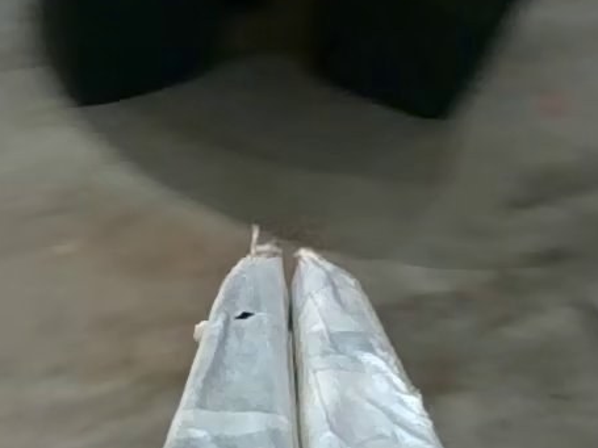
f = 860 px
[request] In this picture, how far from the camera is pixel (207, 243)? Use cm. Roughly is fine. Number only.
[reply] 103
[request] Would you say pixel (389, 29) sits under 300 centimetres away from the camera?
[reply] Yes
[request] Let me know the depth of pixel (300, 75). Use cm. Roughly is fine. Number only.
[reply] 130
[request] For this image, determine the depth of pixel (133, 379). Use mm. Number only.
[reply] 874
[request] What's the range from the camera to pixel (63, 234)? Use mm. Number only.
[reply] 1003
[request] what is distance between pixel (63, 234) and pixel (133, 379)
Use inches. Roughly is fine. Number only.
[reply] 9
